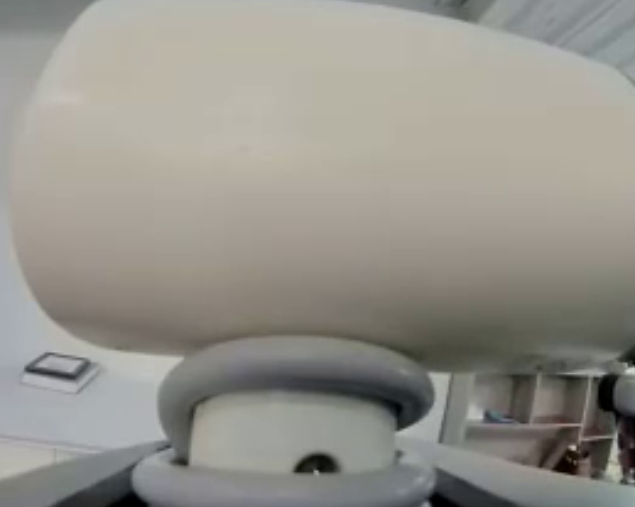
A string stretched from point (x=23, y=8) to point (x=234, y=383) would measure 212.2 centimeters.
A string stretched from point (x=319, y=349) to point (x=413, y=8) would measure 199.7 centimeters.
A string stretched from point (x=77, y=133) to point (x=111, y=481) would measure 7.7 centimeters.
